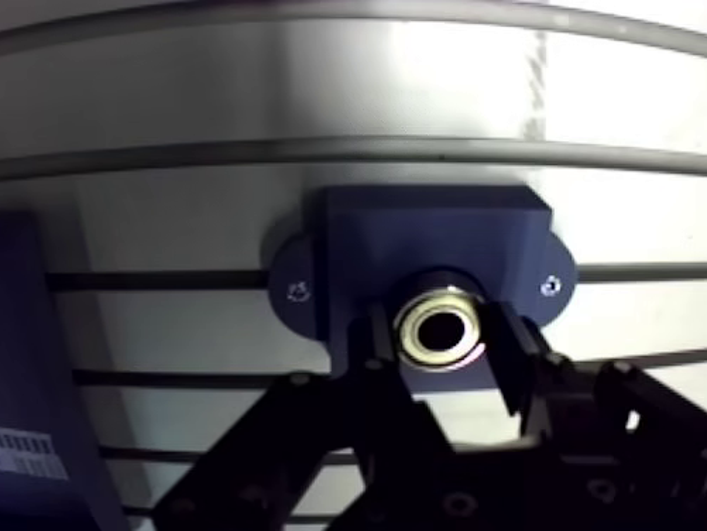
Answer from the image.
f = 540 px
What distance is the dark blue housing at (435, 233) from the camera at in centimeters? Number only.
Answer: 17.4
Please compute the straight-line distance between the dark blue housing at (435, 233) and pixel (31, 290). (in centimeters) Number only.
Answer: 16.0
Give the depth of pixel (91, 115) relative to the camera. (in centimeters) Number only.
Answer: 17.2
distance camera pixel (71, 24)
(in centimeters) Number only.
Answer: 16.1
Depth reading at pixel (31, 290) in centimeters? Number only.
Answer: 19.3
How far is pixel (457, 233) away from pixel (71, 24) in centimeters? Number only.
Answer: 15.5
What's the camera depth reading for pixel (158, 212) in centimeters? Number only.
Answer: 19.1
Length of the straight line joining pixel (91, 115) and pixel (158, 212) in centimeters? Number only.
Answer: 4.5
